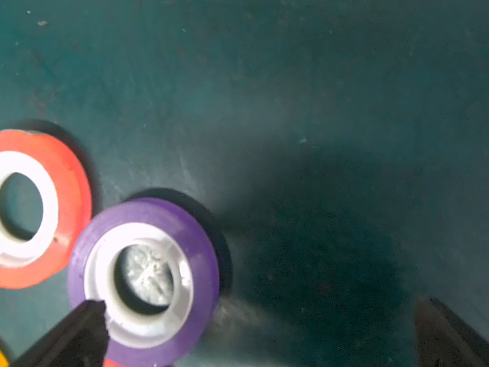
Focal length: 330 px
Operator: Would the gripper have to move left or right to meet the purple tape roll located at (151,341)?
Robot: Left
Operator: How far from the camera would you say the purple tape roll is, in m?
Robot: 0.109 m
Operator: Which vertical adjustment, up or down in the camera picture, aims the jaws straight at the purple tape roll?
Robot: Down
